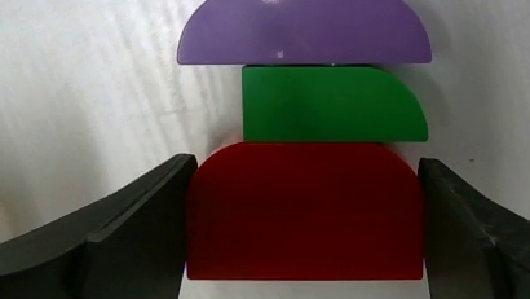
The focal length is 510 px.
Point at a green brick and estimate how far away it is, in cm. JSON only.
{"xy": [332, 105], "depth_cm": 12.9}
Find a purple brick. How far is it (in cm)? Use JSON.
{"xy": [305, 27], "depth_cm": 12.6}
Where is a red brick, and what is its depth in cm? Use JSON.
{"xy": [305, 231], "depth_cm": 13.3}
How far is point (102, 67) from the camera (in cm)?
16.1
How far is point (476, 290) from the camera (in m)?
0.090
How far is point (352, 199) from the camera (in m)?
0.132
